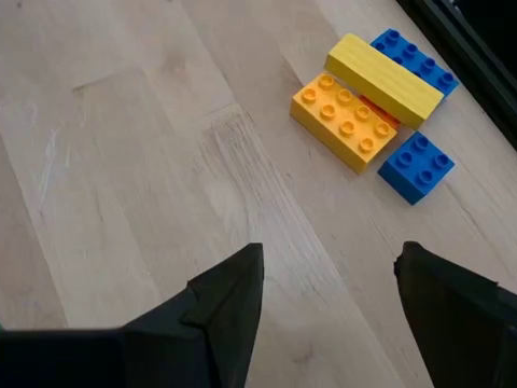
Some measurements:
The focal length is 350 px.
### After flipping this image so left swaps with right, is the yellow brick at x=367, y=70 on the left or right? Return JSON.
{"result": "left"}

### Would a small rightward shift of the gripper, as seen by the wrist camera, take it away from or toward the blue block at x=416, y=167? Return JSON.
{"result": "toward"}

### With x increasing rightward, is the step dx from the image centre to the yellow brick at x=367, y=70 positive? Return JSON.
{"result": "yes"}

